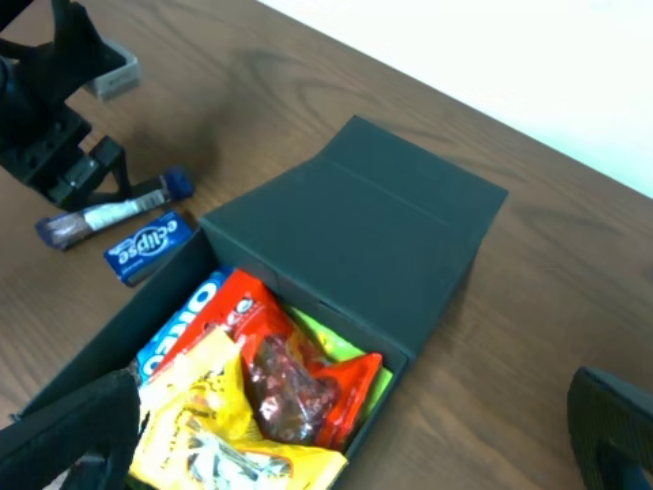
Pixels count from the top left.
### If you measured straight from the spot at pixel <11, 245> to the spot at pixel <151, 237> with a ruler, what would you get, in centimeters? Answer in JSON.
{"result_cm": 14.9}

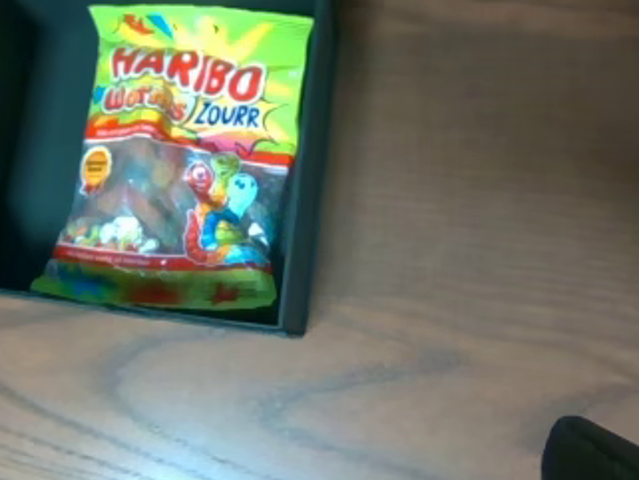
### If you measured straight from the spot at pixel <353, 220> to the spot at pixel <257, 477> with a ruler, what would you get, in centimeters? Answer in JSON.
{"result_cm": 15.0}

